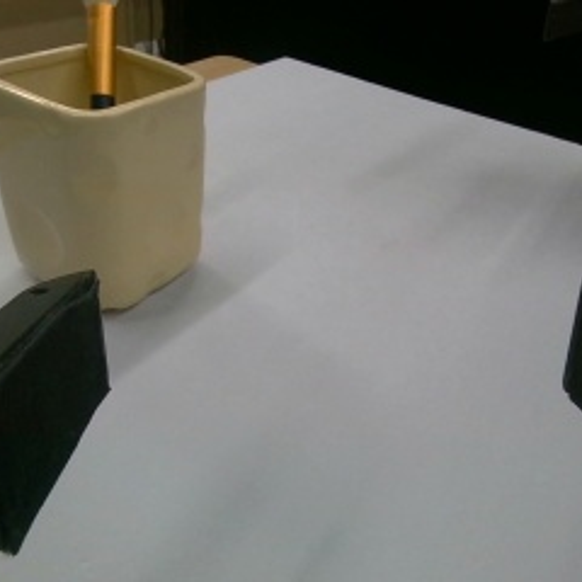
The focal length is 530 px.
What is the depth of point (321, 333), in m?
0.288
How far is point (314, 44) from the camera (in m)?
1.239
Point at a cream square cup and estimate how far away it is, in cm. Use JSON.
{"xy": [98, 168], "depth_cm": 22.0}
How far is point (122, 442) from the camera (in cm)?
22.2
